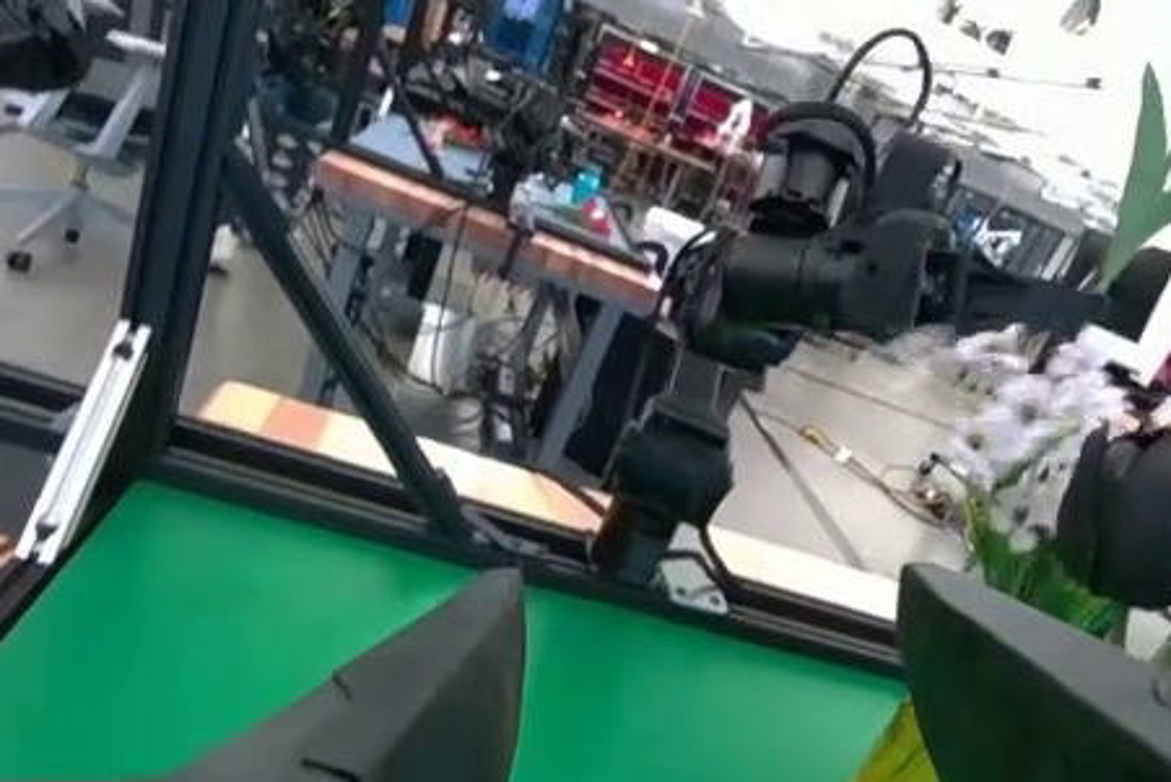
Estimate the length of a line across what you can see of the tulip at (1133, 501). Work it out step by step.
Physical span ≈ 4.2 cm
Endpoints: (1133, 435), (1133, 606)
Span in the image = 606 − 435 = 171 px
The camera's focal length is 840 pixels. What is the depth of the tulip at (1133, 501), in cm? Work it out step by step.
Distance = focal length × physical span / span in the image = 840 × 4.2 / 171 = 20.6 cm
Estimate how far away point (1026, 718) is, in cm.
7.5
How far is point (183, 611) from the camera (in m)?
0.476
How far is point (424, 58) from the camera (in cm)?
256.4
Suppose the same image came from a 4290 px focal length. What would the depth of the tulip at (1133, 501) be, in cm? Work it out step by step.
Distance = focal length × physical span / span in the image = 4290 × 4.2 / 171 = 105.4 cm
